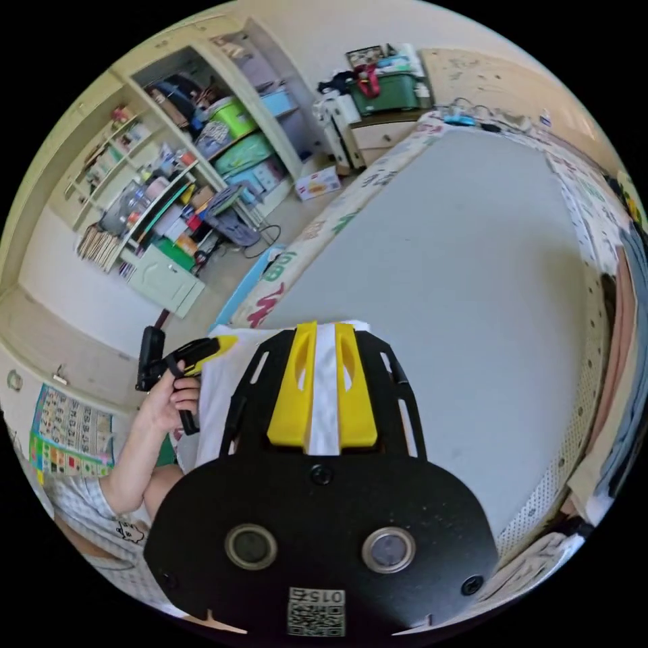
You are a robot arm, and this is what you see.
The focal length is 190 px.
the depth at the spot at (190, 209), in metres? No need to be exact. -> 1.9 m
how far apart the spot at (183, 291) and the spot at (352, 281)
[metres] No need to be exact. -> 2.6 m
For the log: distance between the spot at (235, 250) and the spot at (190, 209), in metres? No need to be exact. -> 1.0 m
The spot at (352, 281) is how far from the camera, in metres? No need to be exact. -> 0.4 m
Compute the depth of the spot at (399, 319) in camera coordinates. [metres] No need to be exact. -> 0.3 m
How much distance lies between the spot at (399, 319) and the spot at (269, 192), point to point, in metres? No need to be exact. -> 2.9 m
